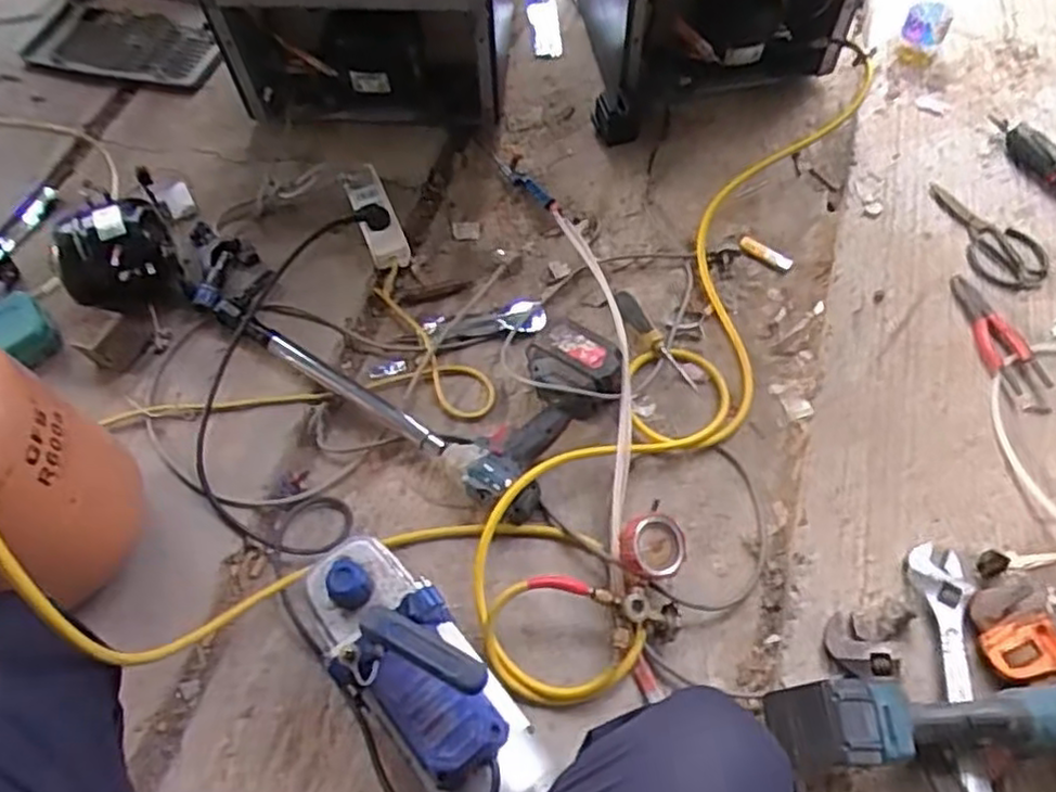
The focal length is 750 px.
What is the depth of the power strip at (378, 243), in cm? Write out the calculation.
Edge pixels: (359, 166), (400, 268)
Real span ≈ 16.6 cm
Apparent span = sqrt((400 - 359)^2 + (268 - 166)^2) = 110 px
Depth = focal length * real span / apparent span = 750 * 16.6 / 110 = 113.2 cm
